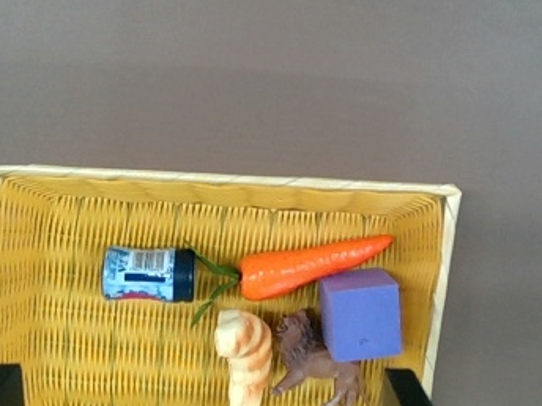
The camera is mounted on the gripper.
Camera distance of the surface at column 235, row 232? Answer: 560 millimetres
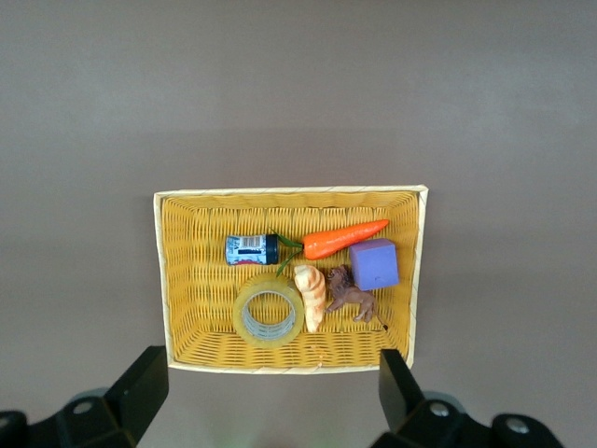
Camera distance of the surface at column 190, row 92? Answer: 538 millimetres
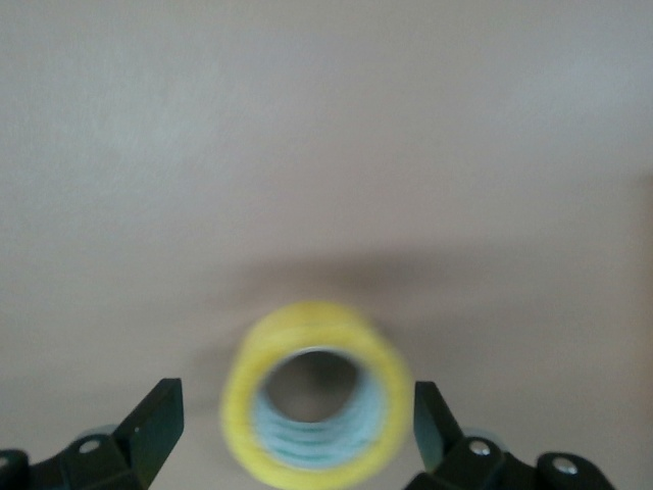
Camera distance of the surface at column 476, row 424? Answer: 308 millimetres
